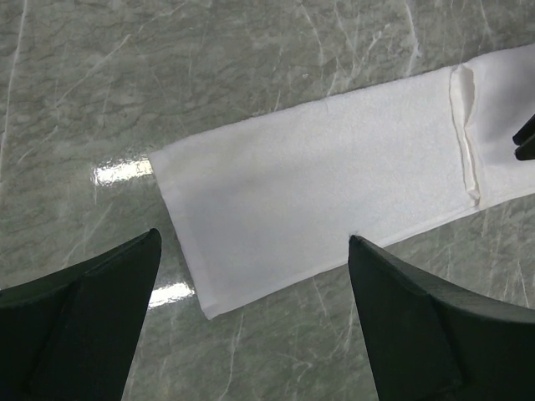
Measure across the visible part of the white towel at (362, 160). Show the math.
Physical size ≈ 17.7 cm
Edges: (339, 95), (391, 242)
Size in pixels = √((391 - 339)² + (242 - 95)²) = 156 px
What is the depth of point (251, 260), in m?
0.335
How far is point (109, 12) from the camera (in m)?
0.294
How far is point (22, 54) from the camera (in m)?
0.278
